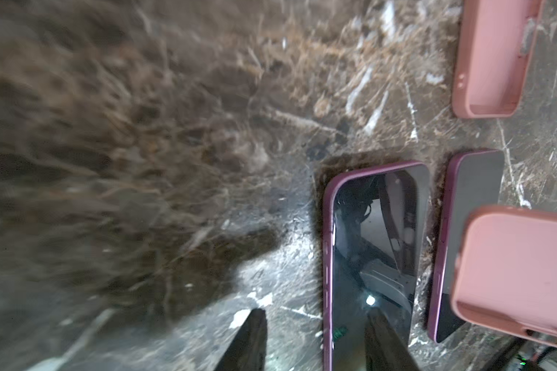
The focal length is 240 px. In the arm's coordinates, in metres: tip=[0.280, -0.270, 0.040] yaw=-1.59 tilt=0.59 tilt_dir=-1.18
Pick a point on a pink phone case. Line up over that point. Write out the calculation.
Pink phone case: at (556, 274)
Going straight down, the gripper lands at: (279, 284)
Error right in the picture ≈ 0.130 m
Error up in the picture ≈ -0.004 m
Picture right, in the arm's axes = (cos(yaw), sin(yaw)) = (cos(-1.59), sin(-1.59)) = (-0.019, -1.000)
Picture up, in the arm's axes = (-sin(yaw), cos(yaw)) = (1.000, -0.019)
Move = error right × picture right + error up × picture up = 0.130 × (-0.019, -1.000) + (-0.004) × (1.000, -0.019) = (-0.006, -0.130) m
Target = tip + move = (0.280, -0.270) + (-0.006, -0.130) = (0.274, -0.400) m
Distance to move = √((-0.006)² + (-0.130)²) = 0.130 m
Lined up before moving (within 0.02 m)? 0.130 ≥ 0.02, so no
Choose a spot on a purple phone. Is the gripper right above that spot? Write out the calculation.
Purple phone: at (374, 205)
Going straight down, the gripper lands at: (279, 284)
Error right in the picture ≈ 0.051 m
Error up in the picture ≈ 0.031 m
Picture right, in the arm's axes = (cos(yaw), sin(yaw)) = (cos(-1.59), sin(-1.59)) = (-0.019, -1.000)
Picture up, in the arm's axes = (-sin(yaw), cos(yaw)) = (1.000, -0.019)
Move = error right × picture right + error up × picture up = 0.051 × (-0.019, -1.000) + 0.031 × (1.000, -0.019) = (0.030, -0.052) m
Target = tip + move = (0.280, -0.270) + (0.030, -0.052) = (0.310, -0.322) m
Distance to move = √(0.030² + (-0.052)²) = 0.060 m
Lined up (within 0.02 m)? 0.060 ≥ 0.02, so no
